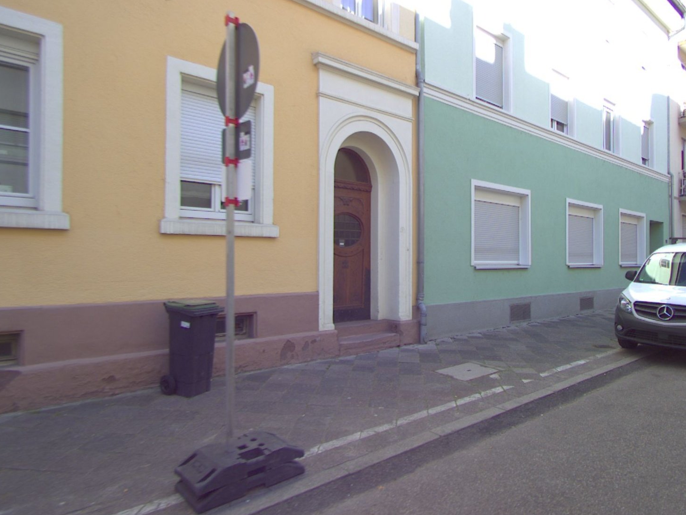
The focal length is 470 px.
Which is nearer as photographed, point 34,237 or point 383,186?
point 34,237

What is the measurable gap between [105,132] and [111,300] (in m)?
1.68

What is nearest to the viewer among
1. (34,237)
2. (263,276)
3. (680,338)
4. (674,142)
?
(34,237)

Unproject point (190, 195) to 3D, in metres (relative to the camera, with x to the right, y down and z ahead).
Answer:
(-1.93, -0.76, 6.07)

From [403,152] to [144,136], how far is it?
399cm

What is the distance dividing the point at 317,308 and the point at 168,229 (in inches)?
87.4

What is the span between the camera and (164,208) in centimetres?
844

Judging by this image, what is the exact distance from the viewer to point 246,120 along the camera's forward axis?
3090mm

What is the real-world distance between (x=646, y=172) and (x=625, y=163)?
1900mm

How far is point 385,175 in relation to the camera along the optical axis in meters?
7.86

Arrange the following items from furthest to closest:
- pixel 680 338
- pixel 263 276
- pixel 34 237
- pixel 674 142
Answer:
pixel 674 142, pixel 680 338, pixel 263 276, pixel 34 237

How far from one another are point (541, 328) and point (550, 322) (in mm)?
901

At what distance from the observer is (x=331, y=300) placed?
7.39 metres

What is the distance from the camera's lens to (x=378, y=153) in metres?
7.78

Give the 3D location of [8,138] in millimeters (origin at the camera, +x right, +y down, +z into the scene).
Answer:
(-3417, -1169, 5015)

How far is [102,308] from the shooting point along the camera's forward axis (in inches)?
193

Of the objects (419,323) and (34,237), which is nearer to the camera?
(34,237)

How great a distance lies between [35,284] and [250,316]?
2.30 m

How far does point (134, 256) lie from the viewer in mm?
5144

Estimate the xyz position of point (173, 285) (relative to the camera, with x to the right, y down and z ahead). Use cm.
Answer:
(-190, 31, 541)

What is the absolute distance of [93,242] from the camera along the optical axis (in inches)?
194

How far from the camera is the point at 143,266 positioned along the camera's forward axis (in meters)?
5.22

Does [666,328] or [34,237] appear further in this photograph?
[666,328]
